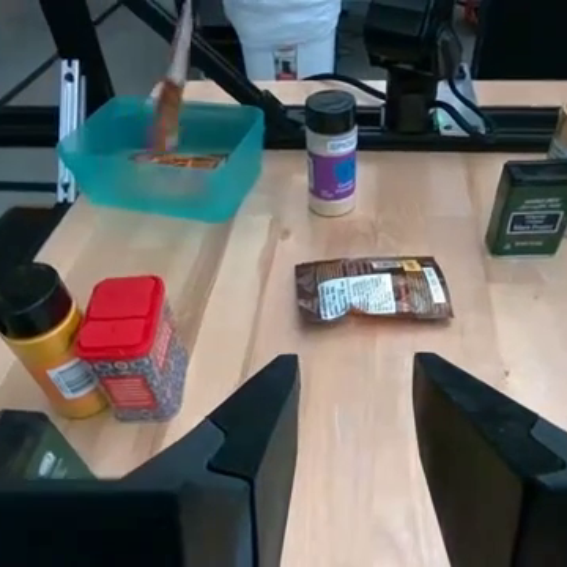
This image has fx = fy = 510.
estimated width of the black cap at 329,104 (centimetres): 4.2
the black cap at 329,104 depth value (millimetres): 438
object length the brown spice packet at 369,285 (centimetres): 12.2
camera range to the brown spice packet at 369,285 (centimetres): 41.7
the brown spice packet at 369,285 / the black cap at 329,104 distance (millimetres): 160
